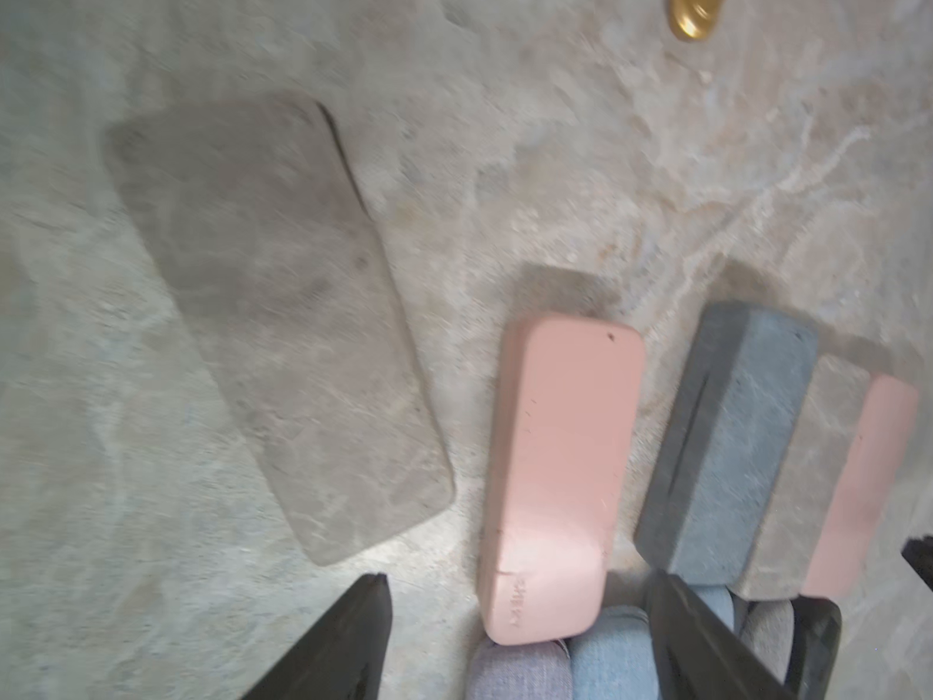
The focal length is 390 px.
What is the separation between the fingertips and the pink case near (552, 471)? Roughly is fine.
10 cm.
